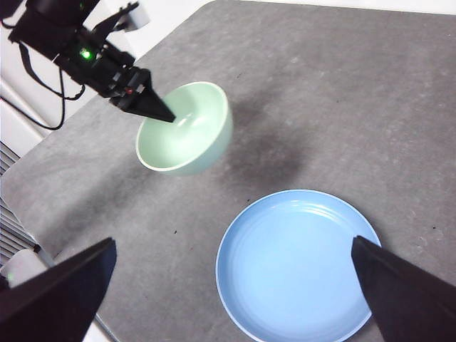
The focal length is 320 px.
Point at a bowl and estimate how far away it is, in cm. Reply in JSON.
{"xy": [187, 130], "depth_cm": 47.6}
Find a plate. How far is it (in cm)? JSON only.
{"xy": [296, 264], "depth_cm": 40.1}
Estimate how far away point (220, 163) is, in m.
0.551
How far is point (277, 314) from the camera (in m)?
0.373
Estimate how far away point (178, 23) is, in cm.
106.7
